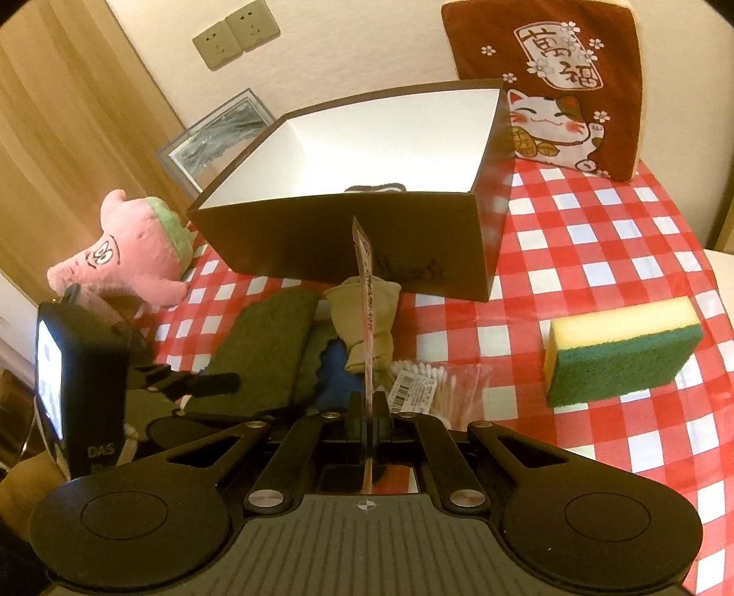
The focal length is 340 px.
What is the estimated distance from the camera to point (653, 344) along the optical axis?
0.155 meters

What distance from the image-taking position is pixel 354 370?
25.9 cm

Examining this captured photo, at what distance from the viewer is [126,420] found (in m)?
0.158

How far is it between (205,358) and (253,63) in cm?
55.4

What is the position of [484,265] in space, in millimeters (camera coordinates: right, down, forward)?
(92, -41, 256)

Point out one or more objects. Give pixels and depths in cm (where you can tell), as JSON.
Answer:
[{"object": "box", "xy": [428, 237], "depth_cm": 25.3}, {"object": "pink plush toy", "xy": [124, 248], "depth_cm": 40.3}, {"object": "towel", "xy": [271, 339], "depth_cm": 30.5}, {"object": "cat-print cushion", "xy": [551, 83], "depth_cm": 27.6}, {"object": "flat orange snack packet", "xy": [366, 294]}]

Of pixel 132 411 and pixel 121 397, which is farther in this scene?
pixel 132 411

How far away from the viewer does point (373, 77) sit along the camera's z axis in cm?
51.8

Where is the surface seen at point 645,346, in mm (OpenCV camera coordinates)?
(170, 18, 157)

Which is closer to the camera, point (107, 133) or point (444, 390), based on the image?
point (444, 390)

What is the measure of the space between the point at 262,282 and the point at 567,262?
356 mm

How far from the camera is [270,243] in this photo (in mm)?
350

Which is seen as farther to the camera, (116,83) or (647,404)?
(116,83)

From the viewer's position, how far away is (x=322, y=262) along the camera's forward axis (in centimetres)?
34.7

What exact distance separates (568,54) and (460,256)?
0.267m

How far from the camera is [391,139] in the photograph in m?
0.451

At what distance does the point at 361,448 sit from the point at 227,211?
315 mm

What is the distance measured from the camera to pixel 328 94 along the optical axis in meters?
0.557
